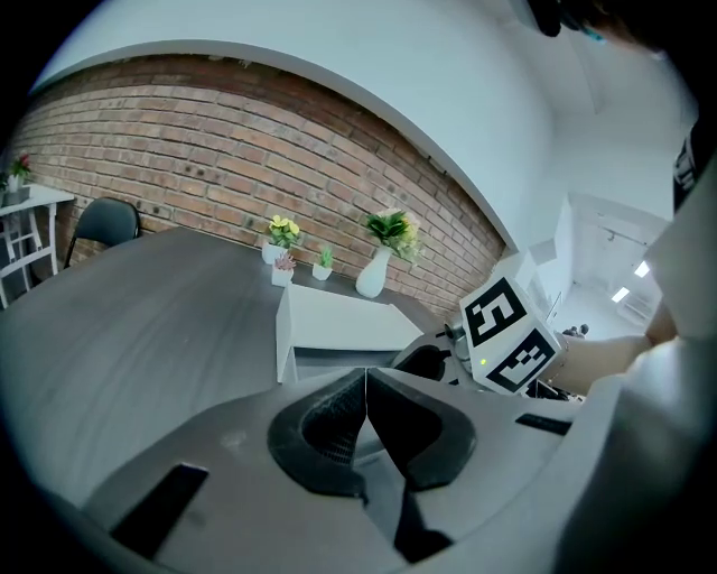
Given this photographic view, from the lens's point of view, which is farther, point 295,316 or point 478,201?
point 478,201

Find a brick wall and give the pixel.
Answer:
[203,181]

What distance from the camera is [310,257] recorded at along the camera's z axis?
26.34 inches

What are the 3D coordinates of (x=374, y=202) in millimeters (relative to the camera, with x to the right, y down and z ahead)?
(58, -356, 667)

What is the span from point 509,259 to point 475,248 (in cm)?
42.3

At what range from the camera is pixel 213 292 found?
0.263m

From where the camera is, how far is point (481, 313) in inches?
5.37

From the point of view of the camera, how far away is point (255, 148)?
429mm

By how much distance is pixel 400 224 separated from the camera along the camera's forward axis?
530 millimetres

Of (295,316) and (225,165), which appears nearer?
(295,316)

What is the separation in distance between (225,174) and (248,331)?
577 mm

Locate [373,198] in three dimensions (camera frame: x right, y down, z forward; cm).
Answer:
(5.3, -36.8, 65.9)

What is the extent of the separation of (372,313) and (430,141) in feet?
2.290

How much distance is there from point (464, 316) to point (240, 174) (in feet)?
2.400

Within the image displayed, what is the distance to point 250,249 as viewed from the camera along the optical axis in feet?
1.782

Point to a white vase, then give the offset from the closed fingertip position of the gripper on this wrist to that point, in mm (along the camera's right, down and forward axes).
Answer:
(372, 275), offset (34, -95, 496)

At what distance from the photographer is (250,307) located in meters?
0.284

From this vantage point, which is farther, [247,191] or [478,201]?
[478,201]

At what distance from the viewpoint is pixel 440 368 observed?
16.3 cm
